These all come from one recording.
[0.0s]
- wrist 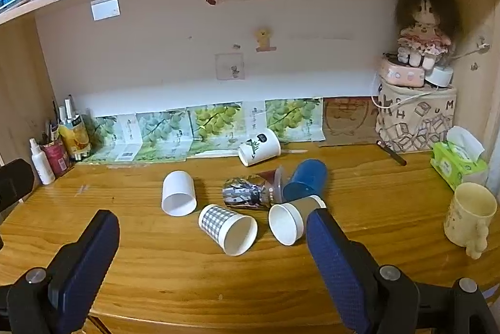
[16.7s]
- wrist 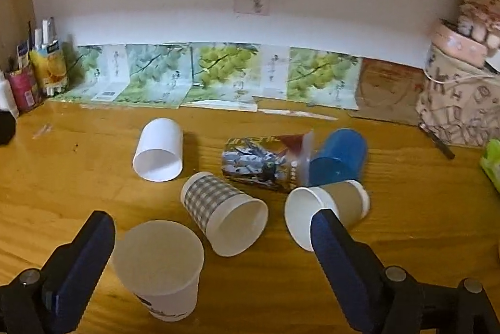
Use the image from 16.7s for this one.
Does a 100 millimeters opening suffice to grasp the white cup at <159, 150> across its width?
Yes
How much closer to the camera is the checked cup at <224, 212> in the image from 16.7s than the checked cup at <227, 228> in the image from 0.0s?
160 millimeters
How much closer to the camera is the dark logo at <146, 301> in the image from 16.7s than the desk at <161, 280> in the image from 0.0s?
226 millimeters
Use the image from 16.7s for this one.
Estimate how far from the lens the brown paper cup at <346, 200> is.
295 millimeters
